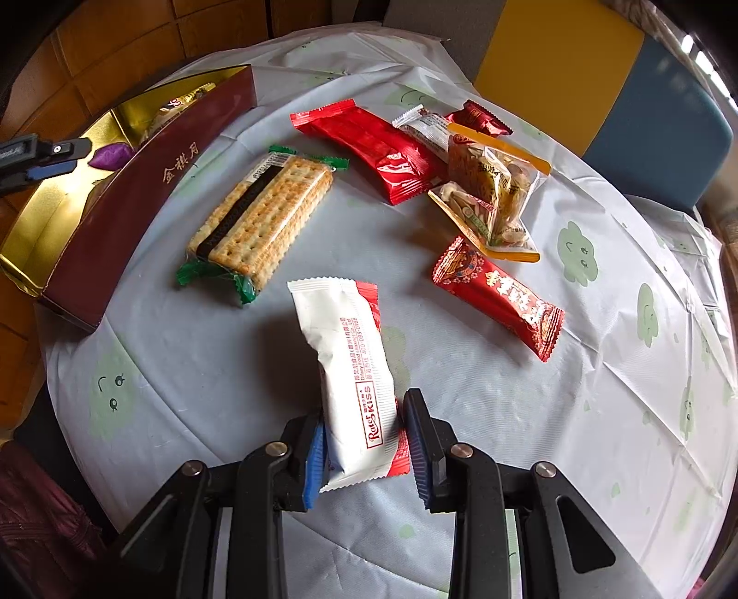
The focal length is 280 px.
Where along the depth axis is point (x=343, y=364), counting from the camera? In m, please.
0.103 m.
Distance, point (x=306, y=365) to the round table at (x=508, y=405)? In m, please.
0.104 m.
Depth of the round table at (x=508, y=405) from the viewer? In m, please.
0.130 m.
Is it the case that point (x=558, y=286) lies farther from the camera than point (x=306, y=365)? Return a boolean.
True
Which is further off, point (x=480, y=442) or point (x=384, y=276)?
Point (x=384, y=276).
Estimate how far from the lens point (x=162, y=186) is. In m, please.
0.149 m.
